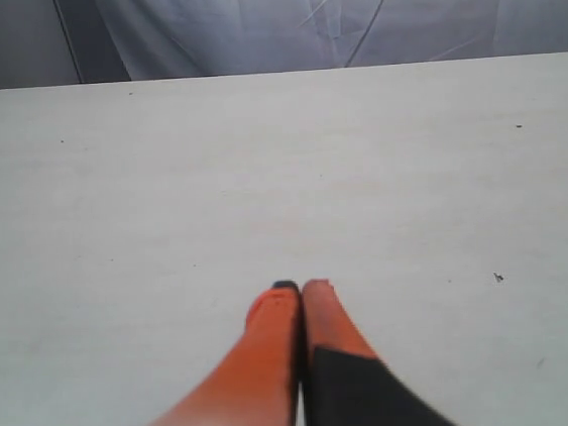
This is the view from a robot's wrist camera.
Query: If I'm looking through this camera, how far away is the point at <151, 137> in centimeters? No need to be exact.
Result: 54 cm.
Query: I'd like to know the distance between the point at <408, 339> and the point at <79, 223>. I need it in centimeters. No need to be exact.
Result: 28 cm.
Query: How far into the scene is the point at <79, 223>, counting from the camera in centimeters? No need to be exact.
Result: 43 cm.
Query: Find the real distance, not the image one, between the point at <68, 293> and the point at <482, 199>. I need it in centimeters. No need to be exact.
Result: 34 cm.
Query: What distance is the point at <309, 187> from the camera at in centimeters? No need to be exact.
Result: 45 cm.
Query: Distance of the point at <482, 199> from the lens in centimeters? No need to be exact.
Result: 42 cm.
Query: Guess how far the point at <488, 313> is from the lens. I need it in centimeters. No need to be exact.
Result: 33 cm.
